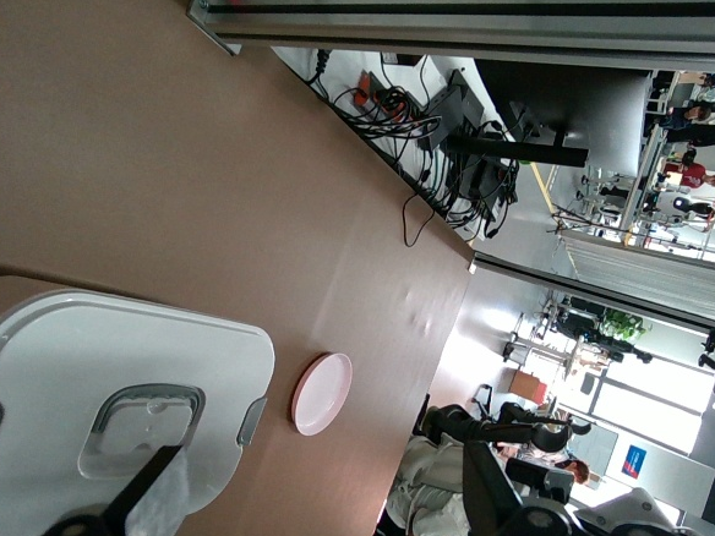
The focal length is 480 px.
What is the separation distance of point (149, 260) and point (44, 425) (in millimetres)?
254

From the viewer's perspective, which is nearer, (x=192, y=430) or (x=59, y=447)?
(x=59, y=447)

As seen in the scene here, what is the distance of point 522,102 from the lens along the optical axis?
101.1cm

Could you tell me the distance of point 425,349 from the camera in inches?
58.02

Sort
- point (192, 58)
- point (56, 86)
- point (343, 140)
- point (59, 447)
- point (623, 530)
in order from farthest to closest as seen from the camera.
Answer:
point (343, 140)
point (192, 58)
point (56, 86)
point (59, 447)
point (623, 530)

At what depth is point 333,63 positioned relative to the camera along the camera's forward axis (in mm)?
763

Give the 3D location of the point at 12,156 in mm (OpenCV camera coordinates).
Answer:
(-325, -105, 445)

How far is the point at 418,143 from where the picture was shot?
1.055m

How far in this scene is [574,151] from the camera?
102.7cm

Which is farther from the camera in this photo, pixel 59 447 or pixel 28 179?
pixel 28 179

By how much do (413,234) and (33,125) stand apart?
86.0cm

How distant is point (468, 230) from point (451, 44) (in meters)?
1.102

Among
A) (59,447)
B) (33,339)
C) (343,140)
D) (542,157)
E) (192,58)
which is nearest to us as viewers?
(33,339)

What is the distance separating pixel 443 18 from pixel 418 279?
0.923 meters

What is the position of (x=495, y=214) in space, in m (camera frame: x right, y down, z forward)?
(0.447, -0.172, 1.538)

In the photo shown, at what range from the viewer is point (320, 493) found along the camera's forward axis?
115.9 centimetres

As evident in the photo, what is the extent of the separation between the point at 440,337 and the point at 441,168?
60.7 centimetres

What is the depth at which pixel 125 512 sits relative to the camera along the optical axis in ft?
0.372

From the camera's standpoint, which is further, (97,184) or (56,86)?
(97,184)

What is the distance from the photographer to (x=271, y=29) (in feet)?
1.674

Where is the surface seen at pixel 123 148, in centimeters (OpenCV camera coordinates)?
(-26.2, -13.3, 52.9)

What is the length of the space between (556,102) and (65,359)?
0.948 metres

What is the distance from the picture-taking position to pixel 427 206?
1.205 metres
